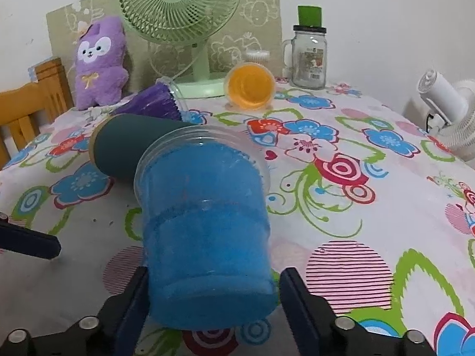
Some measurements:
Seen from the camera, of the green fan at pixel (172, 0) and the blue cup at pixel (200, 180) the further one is the green fan.
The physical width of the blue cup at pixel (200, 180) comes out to 5.6 centimetres.
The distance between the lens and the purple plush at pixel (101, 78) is 47.0 centimetres.
